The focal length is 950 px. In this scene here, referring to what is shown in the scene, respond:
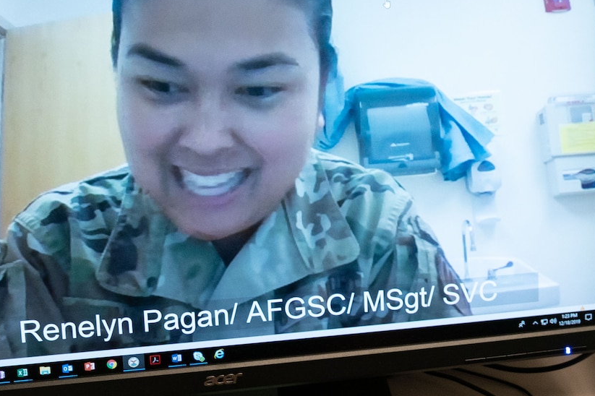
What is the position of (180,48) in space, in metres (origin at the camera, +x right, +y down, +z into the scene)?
(-0.10, -0.12, 0.83)

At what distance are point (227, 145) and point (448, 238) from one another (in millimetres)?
221

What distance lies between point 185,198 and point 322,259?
0.13 meters

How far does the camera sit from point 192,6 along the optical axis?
0.83 m

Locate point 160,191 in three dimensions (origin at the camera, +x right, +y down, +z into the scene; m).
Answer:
(-0.11, -0.01, 0.84)

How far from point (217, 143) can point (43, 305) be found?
0.66 ft

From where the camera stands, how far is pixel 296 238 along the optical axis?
0.86m

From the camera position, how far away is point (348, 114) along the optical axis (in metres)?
0.86

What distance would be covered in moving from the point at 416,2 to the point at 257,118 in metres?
0.18

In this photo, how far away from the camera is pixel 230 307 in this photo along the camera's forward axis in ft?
2.82

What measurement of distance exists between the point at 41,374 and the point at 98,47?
0.28 m

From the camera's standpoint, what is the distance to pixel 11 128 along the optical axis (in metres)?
0.84

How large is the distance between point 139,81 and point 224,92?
0.07 meters

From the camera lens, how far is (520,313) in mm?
899

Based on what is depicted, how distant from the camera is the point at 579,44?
890 mm

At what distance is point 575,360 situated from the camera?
1.06 metres

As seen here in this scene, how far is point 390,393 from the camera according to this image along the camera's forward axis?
0.99m

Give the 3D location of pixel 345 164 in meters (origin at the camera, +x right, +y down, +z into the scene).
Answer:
(0.04, -0.03, 0.86)
